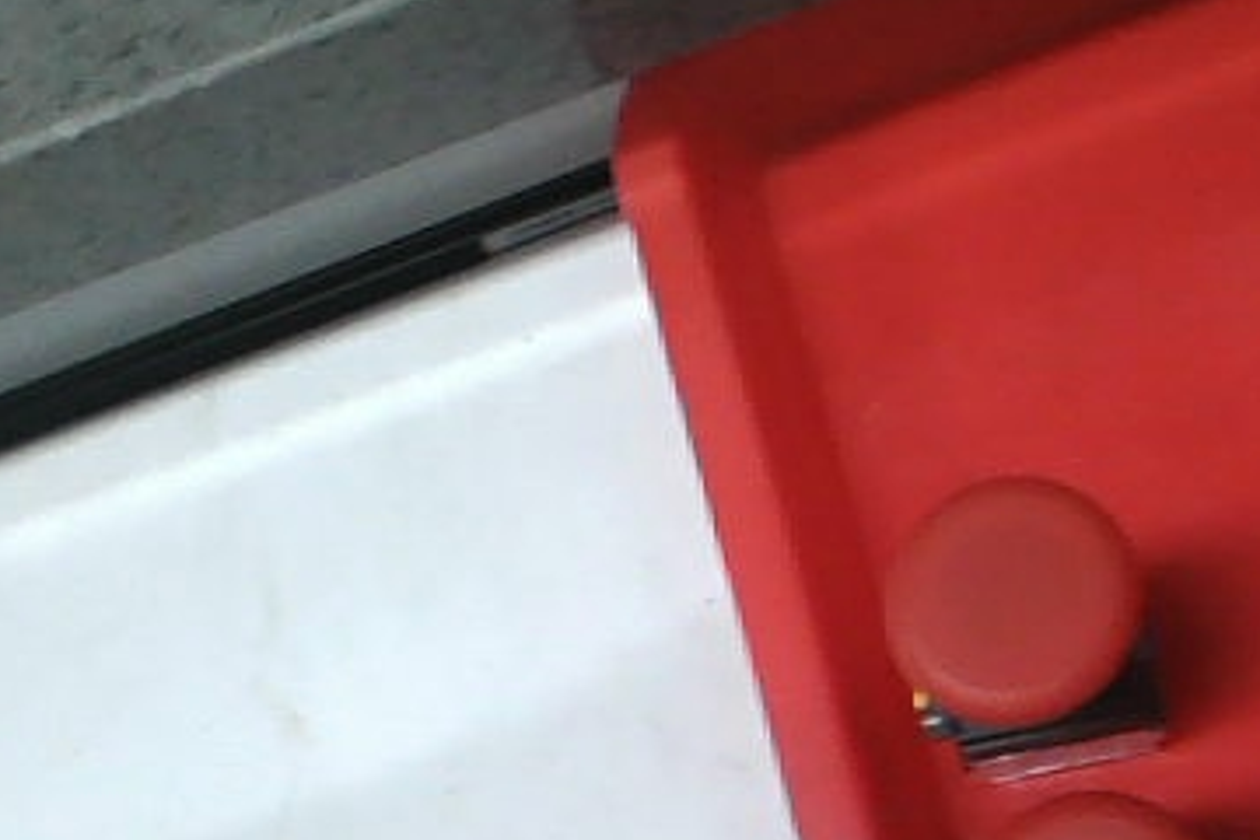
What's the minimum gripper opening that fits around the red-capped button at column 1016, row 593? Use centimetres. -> about 3.7 cm
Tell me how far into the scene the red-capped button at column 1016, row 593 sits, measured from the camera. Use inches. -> about 10.0 in
